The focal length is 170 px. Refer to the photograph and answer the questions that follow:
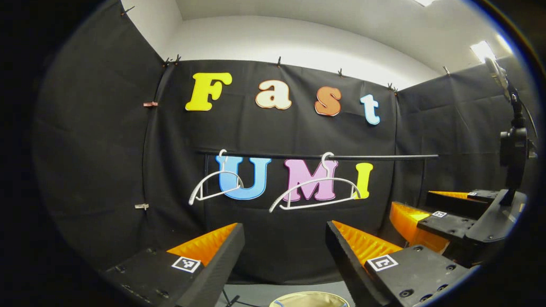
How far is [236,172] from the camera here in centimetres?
94.4

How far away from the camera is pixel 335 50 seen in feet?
4.183

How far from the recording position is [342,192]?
3.201ft

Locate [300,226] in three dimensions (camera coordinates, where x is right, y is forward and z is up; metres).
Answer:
(0.157, 0.933, -0.504)

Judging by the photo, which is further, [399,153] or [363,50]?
[363,50]

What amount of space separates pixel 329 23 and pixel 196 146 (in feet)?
6.741

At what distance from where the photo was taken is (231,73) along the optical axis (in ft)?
3.223

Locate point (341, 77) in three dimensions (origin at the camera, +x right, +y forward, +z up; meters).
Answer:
(0.472, 0.989, 0.597)

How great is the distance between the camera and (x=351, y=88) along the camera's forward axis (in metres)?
0.977

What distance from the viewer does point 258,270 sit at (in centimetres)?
89.6

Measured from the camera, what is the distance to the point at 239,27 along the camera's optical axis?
1.234 m

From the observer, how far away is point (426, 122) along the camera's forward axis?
78.4cm

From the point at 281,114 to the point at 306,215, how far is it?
2.331 ft

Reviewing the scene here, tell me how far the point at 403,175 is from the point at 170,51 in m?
2.386

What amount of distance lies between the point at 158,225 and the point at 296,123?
1200 millimetres

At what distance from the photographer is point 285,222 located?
93.4 centimetres

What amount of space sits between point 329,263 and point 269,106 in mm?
1296

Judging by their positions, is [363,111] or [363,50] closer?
[363,111]

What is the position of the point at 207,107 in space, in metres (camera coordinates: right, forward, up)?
(-0.409, 0.954, 0.318)

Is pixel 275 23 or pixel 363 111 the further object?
pixel 275 23

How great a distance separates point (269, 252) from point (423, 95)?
164.7cm
